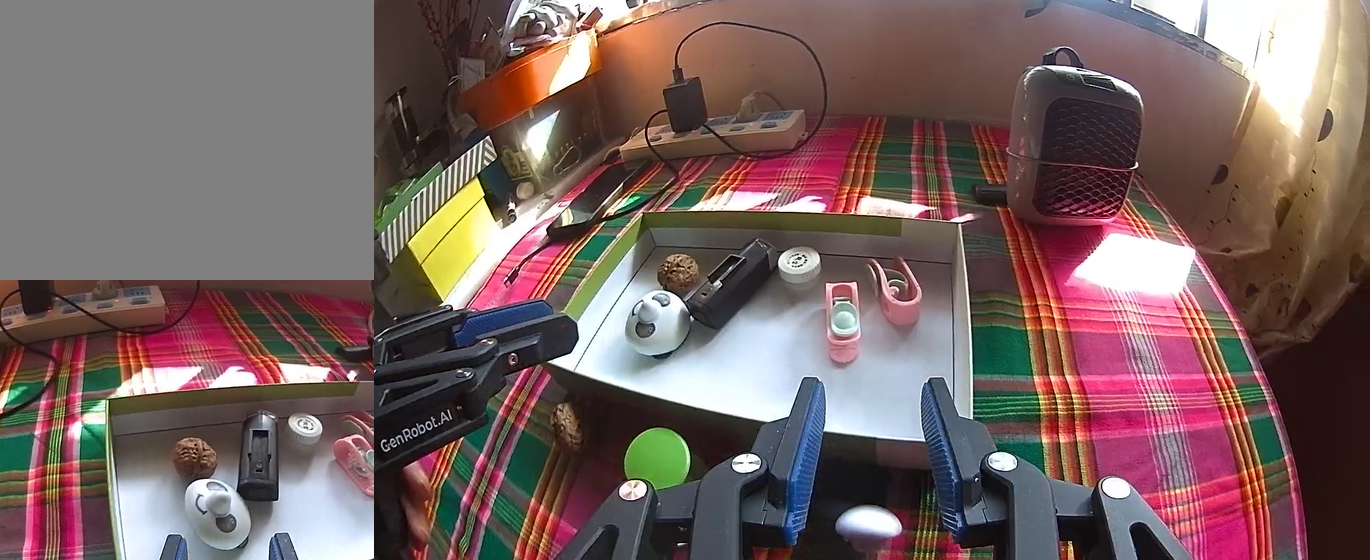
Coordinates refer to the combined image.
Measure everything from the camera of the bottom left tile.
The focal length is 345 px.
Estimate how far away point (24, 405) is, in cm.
25.9
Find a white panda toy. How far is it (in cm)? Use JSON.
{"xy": [218, 507], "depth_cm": 18.6}
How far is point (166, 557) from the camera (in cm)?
10.3
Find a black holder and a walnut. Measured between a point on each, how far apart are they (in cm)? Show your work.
Black holder: pixel (259, 457), depth ≈ 21.9 cm
Walnut: pixel (195, 457), depth ≈ 20.9 cm
Gap across the image ≈ 4.0 cm
Depth gap = 21.9 - 20.9 = 1.0 cm
Straight-line distance = √(gap across the image² + depth gap²) = √(4.0² + 1.0²) = 4.1 cm
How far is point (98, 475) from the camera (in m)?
0.220
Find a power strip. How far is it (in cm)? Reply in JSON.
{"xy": [71, 315], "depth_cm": 33.8}
